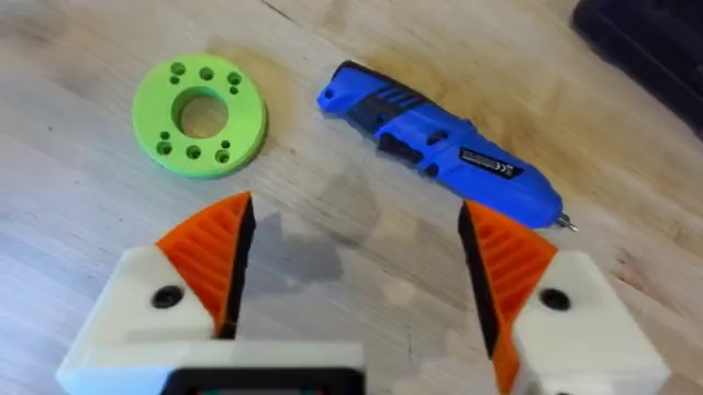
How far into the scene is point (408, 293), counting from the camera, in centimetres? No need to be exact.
31 centimetres or so.
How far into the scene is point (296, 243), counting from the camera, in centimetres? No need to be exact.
30 centimetres or so.
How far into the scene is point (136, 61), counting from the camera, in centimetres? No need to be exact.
30 centimetres or so.
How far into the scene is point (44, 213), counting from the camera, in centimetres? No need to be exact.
27 centimetres or so.
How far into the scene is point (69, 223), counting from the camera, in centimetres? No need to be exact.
28 centimetres or so.
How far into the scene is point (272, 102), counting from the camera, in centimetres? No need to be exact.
31 centimetres or so.
